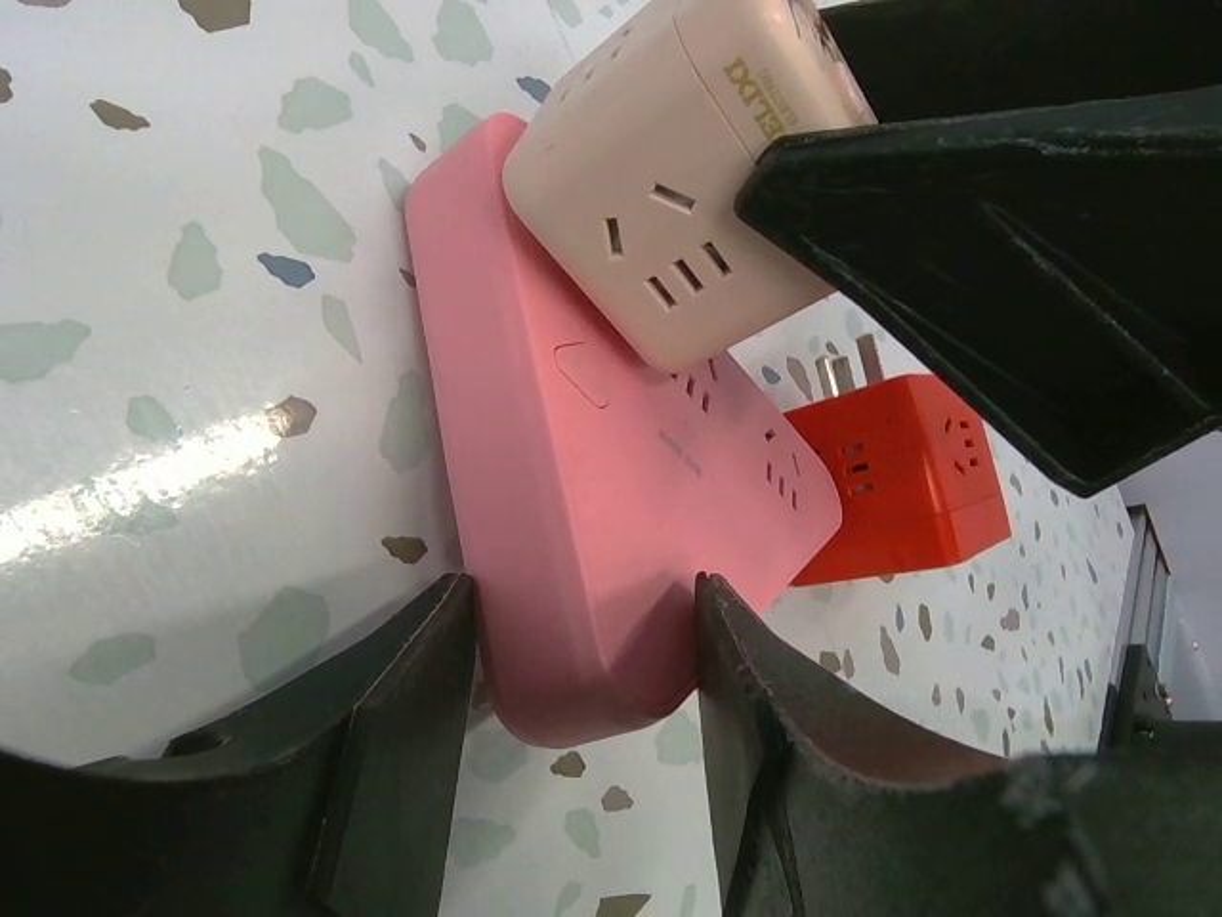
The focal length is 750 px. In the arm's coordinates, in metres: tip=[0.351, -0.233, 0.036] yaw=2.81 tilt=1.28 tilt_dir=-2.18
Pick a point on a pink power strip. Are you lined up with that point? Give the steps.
Pink power strip: pixel (613, 478)
Where the gripper would land if lowered straight down: (582, 587)
Error right in the picture ≈ -0.001 m
Error up in the picture ≈ 0.020 m
Picture right, in the arm's axes = (cos(yaw), sin(yaw)) = (cos(2.81), sin(2.81)) = (-0.946, 0.326)
Picture up, in the arm's axes = (-sin(yaw), cos(yaw)) = (-0.326, -0.946)
Move = error right × picture right + error up × picture up = -0.001 × (-0.946, 0.326) + 0.020 × (-0.326, -0.946) = (-0.006, -0.019) m
Target = tip + move = (0.351, -0.233) + (-0.006, -0.019) = (0.345, -0.252) m
Distance to move = √((-0.006)² + (-0.019)²) = 0.01992 m
Lined up (within 0.02 m)? 0.01992 < 0.02, so yes
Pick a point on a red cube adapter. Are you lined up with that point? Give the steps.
Red cube adapter: pixel (905, 453)
Where the gripper would land if lowered straight down: (582, 587)
Error right in the picture ≈ 0.102 m
Error up in the picture ≈ 0.047 m
Picture right, in the arm's axes = (cos(yaw), sin(yaw)) = (cos(2.81), sin(2.81)) = (-0.946, 0.326)
Picture up, in the arm's axes = (-sin(yaw), cos(yaw)) = (-0.326, -0.946)
Move = error right × picture right + error up × picture up = 0.102 × (-0.946, 0.326) + 0.047 × (-0.326, -0.946) = (-0.112, -0.011) m
Target = tip + move = (0.351, -0.233) + (-0.112, -0.011) = (0.239, -0.244) m
Distance to move = √((-0.112)² + (-0.011)²) = 0.113 m
Lined up (within 0.02 m)? 0.113 ≥ 0.02, so no
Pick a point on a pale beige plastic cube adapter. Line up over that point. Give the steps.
Pale beige plastic cube adapter: pixel (625, 172)
Where the gripper would land if lowered straight down: (582, 587)
Error right in the picture ≈ -0.021 m (measured parallel to the ground, though from here the point appears right of the landing spot)
Error up in the picture ≈ 0.067 m
Picture right, in the arm's axes = (cos(yaw), sin(yaw)) = (cos(2.81), sin(2.81)) = (-0.946, 0.326)
Picture up, in the arm's axes = (-sin(yaw), cos(yaw)) = (-0.326, -0.946)
Move = error right × picture right + error up × picture up = -0.021 × (-0.946, 0.326) + 0.067 × (-0.326, -0.946) = (-0.002, -0.070) m
Target = tip + move = (0.351, -0.233) + (-0.002, -0.070) = (0.349, -0.303) m
Distance to move = √((-0.002)² + (-0.070)²) = 0.070 m
Already lined up (within 0.02 m)? 0.070 ≥ 0.02, so no
